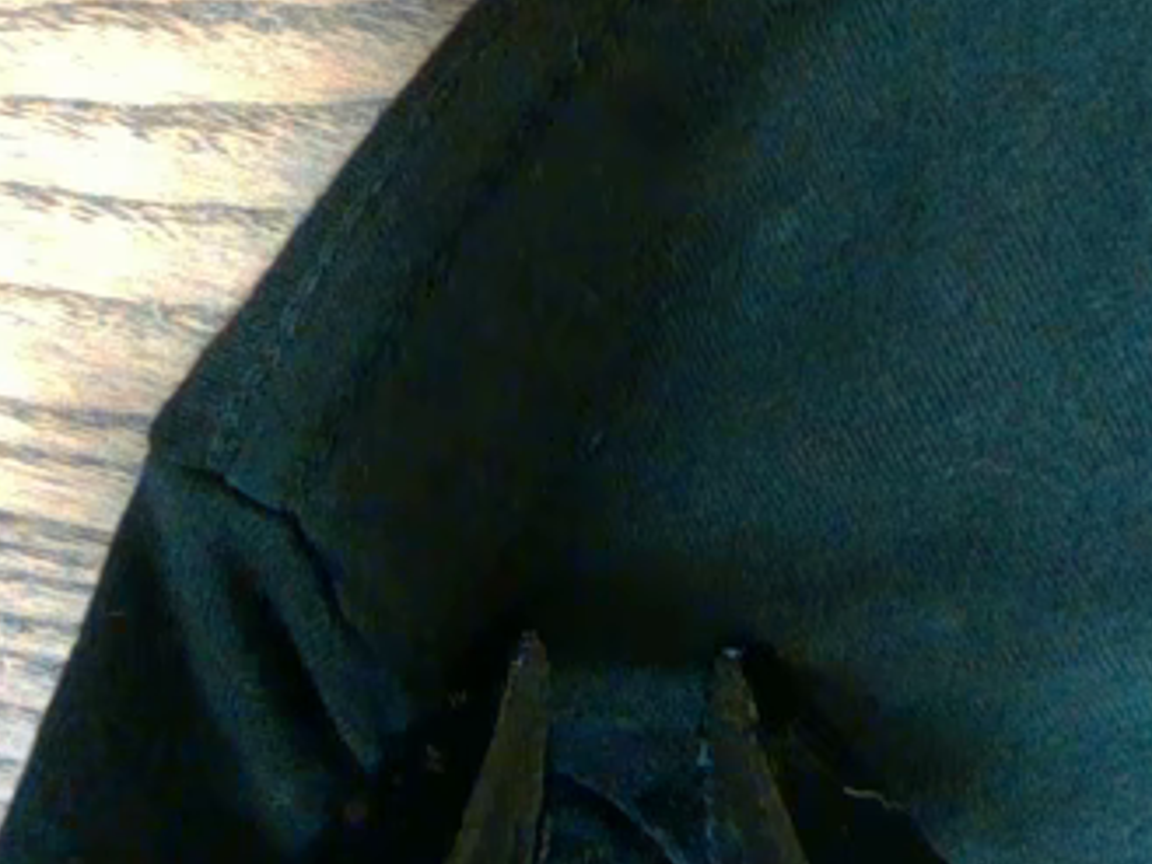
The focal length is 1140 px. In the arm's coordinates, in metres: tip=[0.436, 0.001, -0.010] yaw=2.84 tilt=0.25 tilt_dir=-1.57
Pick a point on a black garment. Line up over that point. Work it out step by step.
Black garment: at (1006, 285)
Spot straight below the gripper: (628, 656)
Error right in the image: about 0.030 m
Error up in the image: about 0.035 m
Image right, in the arm's axes = (cos(yaw), sin(yaw)) = (cos(2.84), sin(2.84)) = (-0.955, 0.297)
Image up, in the arm's axes = (-sin(yaw), cos(yaw)) = (-0.297, -0.955)
Move = error right * image right + error up * image up = 0.030 * (-0.955, 0.297) + 0.035 * (-0.297, -0.955) = (-0.039, -0.025) m
New position = tip + move = (0.436, 0.001) + (-0.039, -0.025) = (0.397, -0.024) m
Length of the move = sqrt((-0.039)^2 + (-0.025)^2) = 0.046 m
Lined up already (within 0.02 m)? 0.046 >= 0.02, so no
